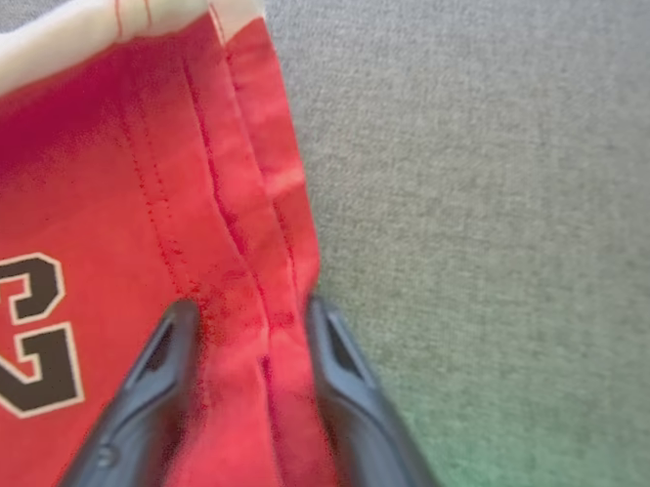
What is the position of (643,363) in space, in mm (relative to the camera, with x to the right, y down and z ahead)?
(65, 25, 109)

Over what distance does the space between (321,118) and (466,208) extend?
0.146 feet

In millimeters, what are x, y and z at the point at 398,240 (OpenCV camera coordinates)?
(17, -1, 119)

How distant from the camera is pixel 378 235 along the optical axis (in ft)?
0.39

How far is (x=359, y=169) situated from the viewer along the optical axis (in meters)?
0.13

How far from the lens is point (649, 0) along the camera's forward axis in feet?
0.50

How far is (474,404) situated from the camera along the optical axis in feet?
0.34

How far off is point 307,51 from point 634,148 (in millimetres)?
87

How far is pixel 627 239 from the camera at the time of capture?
0.12 metres

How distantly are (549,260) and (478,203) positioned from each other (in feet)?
0.07

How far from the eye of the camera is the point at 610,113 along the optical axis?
135mm

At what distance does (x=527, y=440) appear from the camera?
0.10m

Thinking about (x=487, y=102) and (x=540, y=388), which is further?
(x=487, y=102)

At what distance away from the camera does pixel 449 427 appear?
103 millimetres

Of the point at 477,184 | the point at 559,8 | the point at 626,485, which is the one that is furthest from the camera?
the point at 559,8

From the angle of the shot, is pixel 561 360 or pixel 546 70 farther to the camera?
pixel 546 70
